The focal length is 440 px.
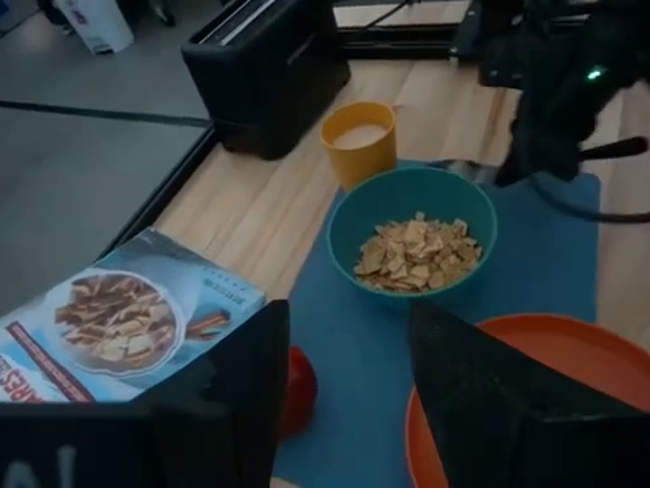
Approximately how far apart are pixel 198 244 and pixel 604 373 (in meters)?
0.45

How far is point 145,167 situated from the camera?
92.10 inches

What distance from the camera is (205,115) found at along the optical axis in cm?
253.0

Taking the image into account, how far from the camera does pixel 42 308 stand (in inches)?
16.59

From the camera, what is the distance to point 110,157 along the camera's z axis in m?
2.48

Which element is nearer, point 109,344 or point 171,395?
point 171,395

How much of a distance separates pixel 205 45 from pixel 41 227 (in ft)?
6.94

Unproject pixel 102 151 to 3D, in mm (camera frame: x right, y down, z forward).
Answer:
(-1313, -547, 2550)

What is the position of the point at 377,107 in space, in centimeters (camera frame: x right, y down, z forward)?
(5.6, -14.6, 47.4)

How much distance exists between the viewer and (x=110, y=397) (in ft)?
1.09

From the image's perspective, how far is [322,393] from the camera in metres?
0.39

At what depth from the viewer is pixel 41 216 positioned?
89.26 inches

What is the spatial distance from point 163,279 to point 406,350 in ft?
0.82

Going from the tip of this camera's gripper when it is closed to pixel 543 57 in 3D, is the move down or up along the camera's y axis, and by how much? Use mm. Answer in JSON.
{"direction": "up", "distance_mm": 173}

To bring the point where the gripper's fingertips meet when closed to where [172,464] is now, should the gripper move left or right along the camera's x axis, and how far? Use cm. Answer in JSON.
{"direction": "left", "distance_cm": 2.1}

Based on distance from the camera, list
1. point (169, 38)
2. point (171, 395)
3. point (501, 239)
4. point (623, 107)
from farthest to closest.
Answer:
point (169, 38), point (623, 107), point (501, 239), point (171, 395)

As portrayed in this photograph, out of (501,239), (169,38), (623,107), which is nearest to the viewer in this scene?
(501,239)

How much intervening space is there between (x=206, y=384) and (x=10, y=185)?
3.12m

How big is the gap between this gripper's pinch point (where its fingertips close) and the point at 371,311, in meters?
0.33

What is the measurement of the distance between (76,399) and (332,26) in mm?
570

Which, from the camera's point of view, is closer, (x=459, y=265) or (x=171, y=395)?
(x=171, y=395)

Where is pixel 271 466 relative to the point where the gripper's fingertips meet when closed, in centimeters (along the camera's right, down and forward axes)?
(-1.8, 2.4, -2.4)

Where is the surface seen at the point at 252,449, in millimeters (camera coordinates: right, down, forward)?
(-11, 32, 68)

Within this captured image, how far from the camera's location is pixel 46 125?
9.677 ft

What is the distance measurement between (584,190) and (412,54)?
1.238ft

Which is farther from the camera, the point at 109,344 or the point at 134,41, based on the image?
the point at 134,41

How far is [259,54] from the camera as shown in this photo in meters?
0.54
